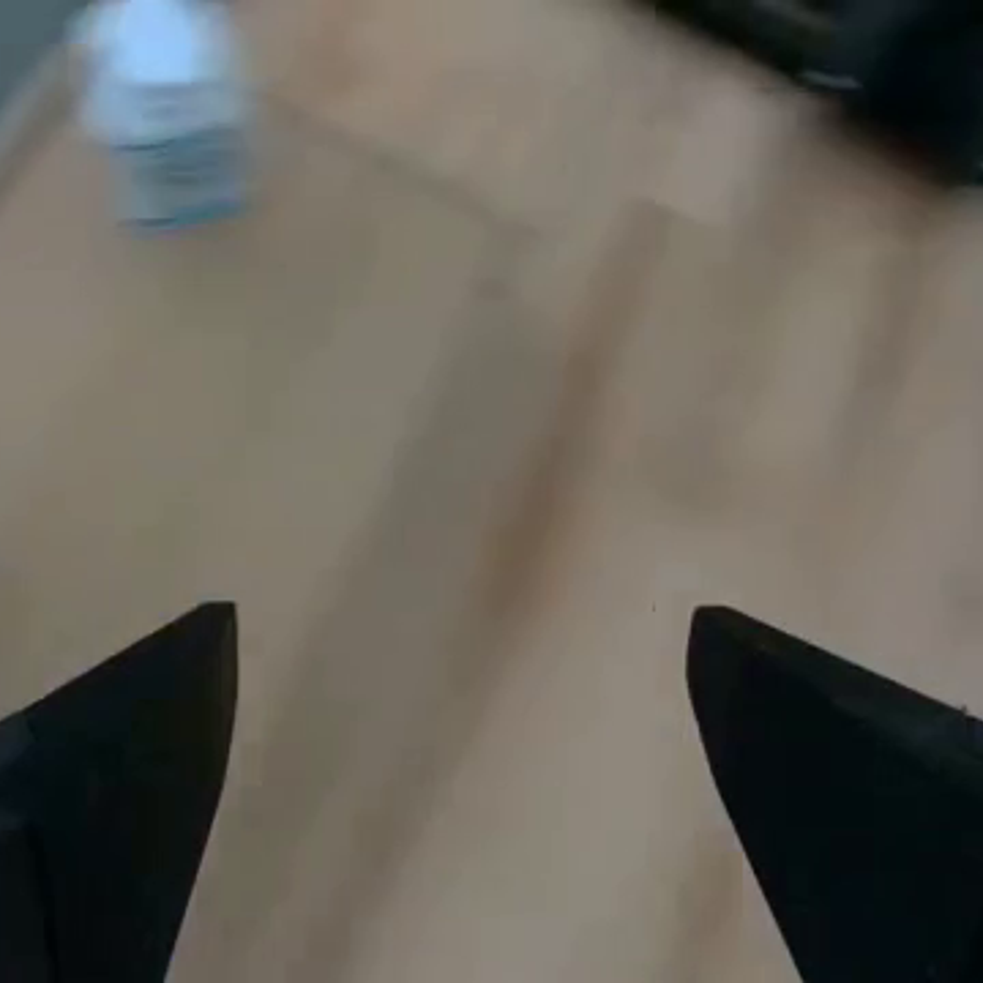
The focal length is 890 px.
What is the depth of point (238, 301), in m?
0.353
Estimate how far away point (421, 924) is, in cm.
34.3
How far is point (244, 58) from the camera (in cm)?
43.8
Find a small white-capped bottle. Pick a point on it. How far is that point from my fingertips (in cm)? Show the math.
Where the fingertips would meet: at (481, 655), depth ≈ 11.0 cm
Small white-capped bottle: at (165, 94), depth ≈ 28.9 cm
Forward = object depth - fingertip depth = 28.9 - 11.0 = 17.9 cm
Right of the fingertips ≈ -8.7 cm
Down from the fingertips ≈ -15.3 cm
Total distance = √(forward² + right² + down²) = √(17.9² + (-8.7)² + (-15.3)²) = 25.1 cm
